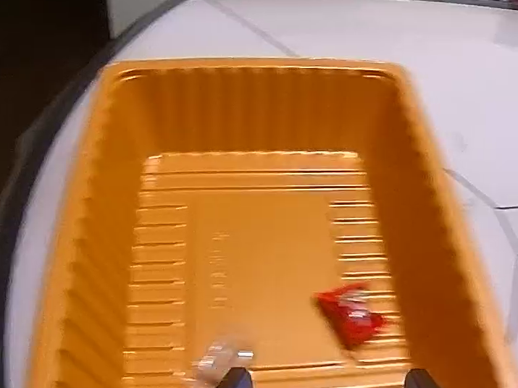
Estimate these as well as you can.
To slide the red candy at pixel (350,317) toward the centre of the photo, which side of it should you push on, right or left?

right

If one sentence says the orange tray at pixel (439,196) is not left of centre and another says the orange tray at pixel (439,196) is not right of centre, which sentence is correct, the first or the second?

the first

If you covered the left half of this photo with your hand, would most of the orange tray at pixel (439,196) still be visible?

yes

